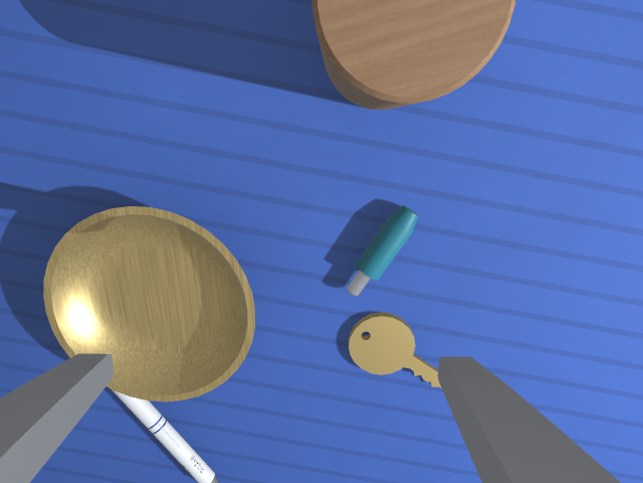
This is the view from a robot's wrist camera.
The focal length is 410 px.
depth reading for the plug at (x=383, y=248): 152 millimetres
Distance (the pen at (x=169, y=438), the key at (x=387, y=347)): 109 millimetres
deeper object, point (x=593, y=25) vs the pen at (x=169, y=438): the pen at (x=169, y=438)
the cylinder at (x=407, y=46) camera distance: 84 millimetres
